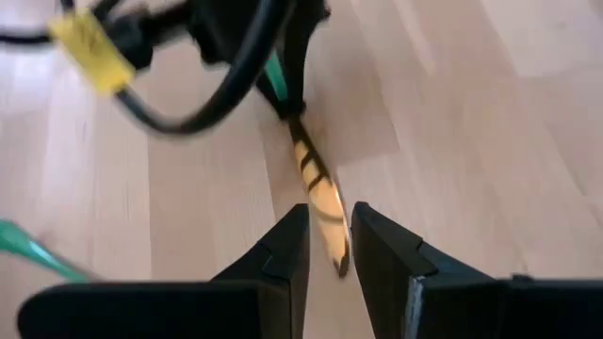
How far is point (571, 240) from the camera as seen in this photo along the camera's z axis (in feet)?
0.577

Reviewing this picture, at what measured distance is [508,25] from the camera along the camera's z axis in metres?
0.227

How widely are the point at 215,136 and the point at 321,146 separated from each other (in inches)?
3.29

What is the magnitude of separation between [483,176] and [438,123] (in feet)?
0.149

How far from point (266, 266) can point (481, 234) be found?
0.555 feet

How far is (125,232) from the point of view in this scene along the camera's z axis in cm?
22.4

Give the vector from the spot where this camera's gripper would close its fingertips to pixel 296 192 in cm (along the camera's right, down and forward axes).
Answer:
(-1.4, -0.3, 10.3)

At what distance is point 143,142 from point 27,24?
214mm

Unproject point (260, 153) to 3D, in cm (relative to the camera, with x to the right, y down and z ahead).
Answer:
(-3.0, -1.2, 22.7)

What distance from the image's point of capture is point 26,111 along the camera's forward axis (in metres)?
0.279

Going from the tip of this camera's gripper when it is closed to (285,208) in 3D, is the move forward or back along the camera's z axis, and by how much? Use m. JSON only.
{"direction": "forward", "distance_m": 0.101}

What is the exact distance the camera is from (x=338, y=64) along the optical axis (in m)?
0.240

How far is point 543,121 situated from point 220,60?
0.695ft

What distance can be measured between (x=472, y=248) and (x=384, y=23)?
0.592 feet

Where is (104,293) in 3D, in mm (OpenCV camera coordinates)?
(-22, 14, 34)

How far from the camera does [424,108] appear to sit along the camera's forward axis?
21.7 cm

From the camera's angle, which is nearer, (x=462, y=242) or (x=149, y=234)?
(x=462, y=242)

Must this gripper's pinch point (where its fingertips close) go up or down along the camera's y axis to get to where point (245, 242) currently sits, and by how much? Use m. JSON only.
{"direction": "down", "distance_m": 0.031}

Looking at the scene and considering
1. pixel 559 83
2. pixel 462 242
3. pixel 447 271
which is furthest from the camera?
pixel 559 83

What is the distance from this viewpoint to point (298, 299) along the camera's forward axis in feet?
0.249

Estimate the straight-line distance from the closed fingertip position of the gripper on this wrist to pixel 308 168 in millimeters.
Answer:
109

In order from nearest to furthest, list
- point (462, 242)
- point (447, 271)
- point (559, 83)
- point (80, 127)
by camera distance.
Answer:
point (447, 271) → point (462, 242) → point (559, 83) → point (80, 127)

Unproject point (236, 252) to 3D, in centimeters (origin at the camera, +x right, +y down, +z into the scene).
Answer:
(-4.4, 5.6, 20.6)

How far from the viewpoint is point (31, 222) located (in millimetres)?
240

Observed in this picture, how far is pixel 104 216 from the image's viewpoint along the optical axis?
231 mm

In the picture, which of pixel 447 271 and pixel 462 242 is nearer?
pixel 447 271

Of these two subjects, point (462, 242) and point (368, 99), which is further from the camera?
point (368, 99)
